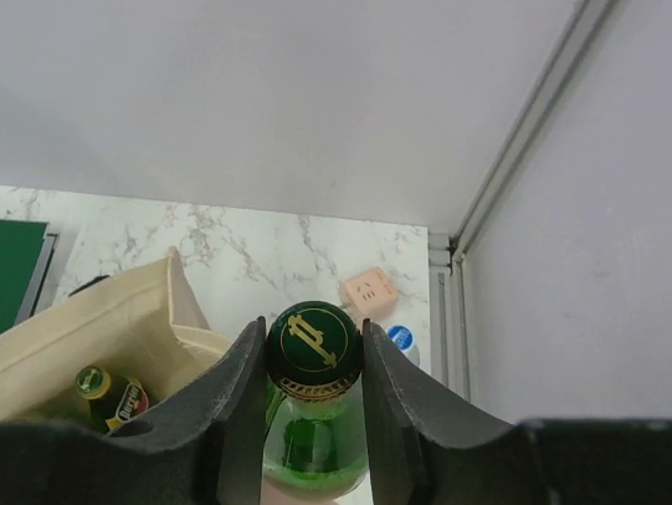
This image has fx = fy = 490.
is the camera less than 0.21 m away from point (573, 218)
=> No.
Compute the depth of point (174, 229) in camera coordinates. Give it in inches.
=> About 29 in.
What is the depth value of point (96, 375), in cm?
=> About 43 cm.
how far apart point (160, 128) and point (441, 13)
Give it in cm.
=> About 37 cm.
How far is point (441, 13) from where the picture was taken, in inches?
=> About 19 in.
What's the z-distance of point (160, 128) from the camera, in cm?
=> About 63 cm.
